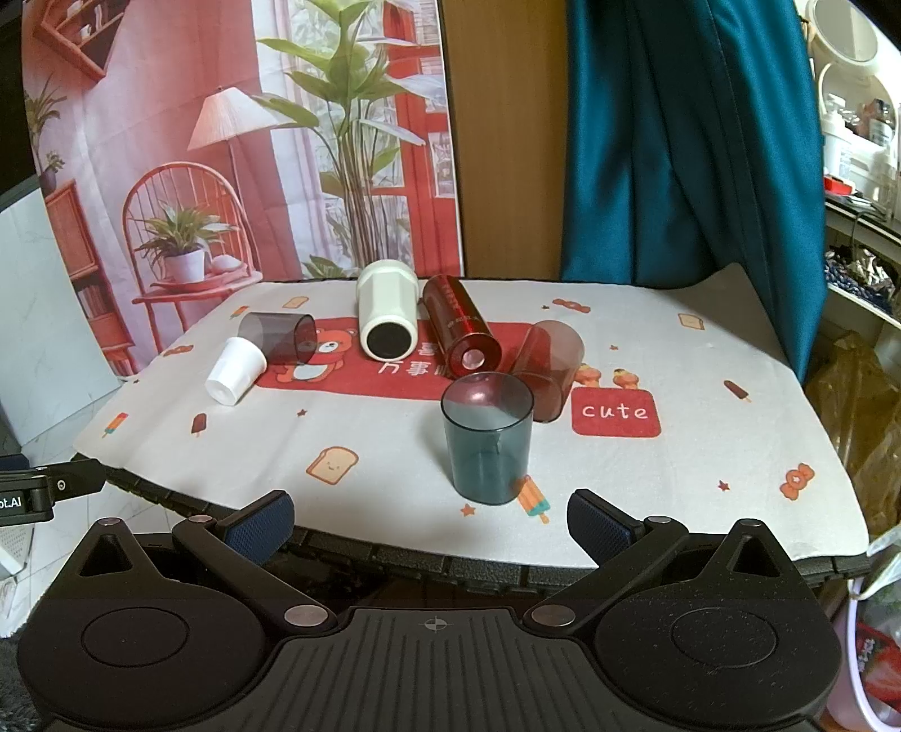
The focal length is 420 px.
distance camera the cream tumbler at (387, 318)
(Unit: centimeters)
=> The depth of the cream tumbler at (387, 318) is 47.8 cm.
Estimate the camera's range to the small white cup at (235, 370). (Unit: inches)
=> From where the picture was taken, the small white cup at (235, 370) is about 18.3 in away.
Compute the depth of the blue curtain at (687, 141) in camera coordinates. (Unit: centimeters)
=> In camera coordinates, the blue curtain at (687, 141) has a depth of 39.9 cm.
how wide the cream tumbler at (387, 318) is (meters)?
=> The cream tumbler at (387, 318) is approximately 0.076 m in width.
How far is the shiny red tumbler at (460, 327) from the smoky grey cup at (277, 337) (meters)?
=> From the shiny red tumbler at (460, 327) to the smoky grey cup at (277, 337) it is 0.229 m.
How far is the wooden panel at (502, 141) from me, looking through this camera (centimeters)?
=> The wooden panel at (502, 141) sits 65.6 cm from the camera.
